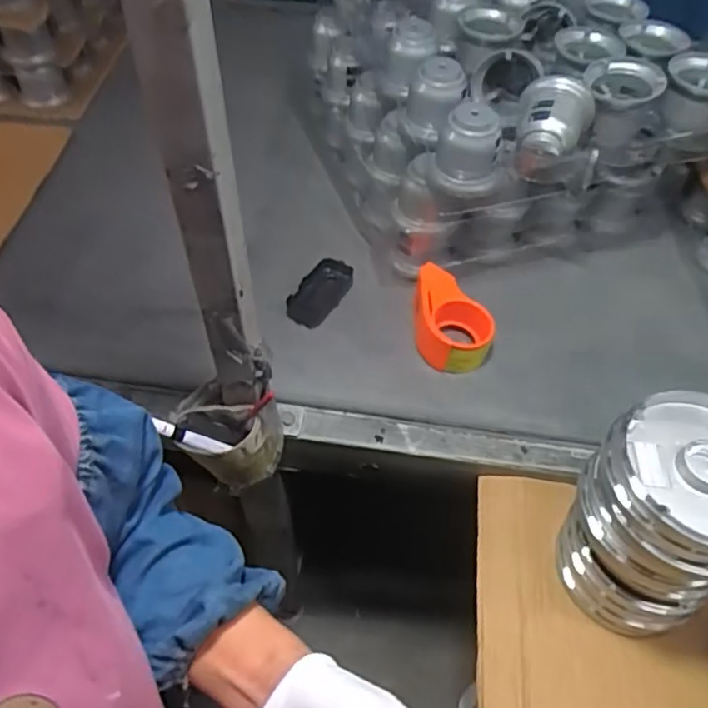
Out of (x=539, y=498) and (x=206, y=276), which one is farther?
(x=539, y=498)

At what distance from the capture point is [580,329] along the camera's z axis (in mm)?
856

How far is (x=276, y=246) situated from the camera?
3.009 ft

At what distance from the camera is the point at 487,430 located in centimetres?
75.9

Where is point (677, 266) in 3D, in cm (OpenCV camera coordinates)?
(47.4, -12.9, 92.3)

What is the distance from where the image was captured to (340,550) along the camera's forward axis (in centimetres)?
131.4

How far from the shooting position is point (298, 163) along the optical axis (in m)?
1.07

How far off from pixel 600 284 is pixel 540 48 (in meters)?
0.36

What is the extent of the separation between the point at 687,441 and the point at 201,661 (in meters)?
0.42

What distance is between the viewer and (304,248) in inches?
36.09

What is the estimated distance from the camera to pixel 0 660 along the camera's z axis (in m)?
0.24

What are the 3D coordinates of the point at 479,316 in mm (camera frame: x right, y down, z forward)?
(157, -48, 790)

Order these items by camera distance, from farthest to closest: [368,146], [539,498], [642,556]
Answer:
1. [368,146]
2. [539,498]
3. [642,556]

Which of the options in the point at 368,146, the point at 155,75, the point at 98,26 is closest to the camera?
the point at 155,75

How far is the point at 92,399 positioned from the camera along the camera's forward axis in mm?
388

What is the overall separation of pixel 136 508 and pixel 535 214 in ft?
2.27

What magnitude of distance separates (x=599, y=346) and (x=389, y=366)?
28.5 centimetres

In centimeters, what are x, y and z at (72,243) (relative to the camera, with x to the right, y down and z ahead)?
(-39.4, -15.4, 87.9)

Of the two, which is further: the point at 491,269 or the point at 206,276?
the point at 491,269

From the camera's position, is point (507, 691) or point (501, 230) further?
point (501, 230)

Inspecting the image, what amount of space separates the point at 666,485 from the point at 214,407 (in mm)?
440

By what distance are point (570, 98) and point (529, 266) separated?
24.9cm

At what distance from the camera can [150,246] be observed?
88.0cm
